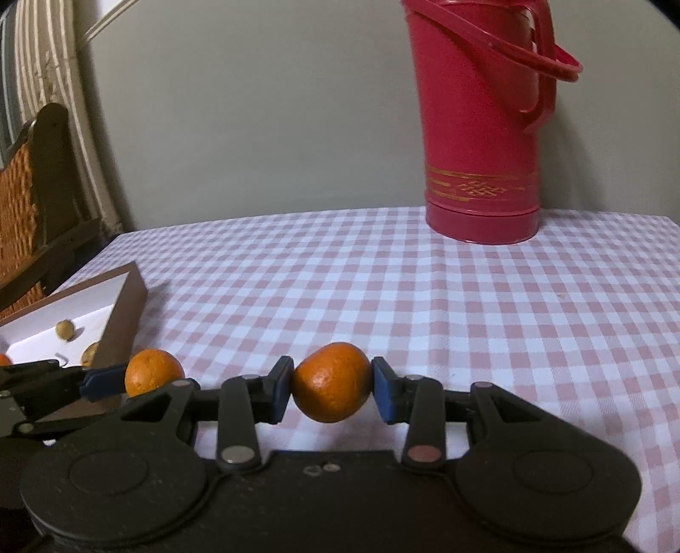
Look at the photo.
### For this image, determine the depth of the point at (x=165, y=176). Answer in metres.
0.573m

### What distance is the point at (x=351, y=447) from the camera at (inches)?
6.4in

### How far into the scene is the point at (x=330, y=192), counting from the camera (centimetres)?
50.1cm

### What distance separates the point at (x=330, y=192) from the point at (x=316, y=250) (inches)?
6.7in

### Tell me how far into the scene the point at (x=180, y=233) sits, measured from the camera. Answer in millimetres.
535mm

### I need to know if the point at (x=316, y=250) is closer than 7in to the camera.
No

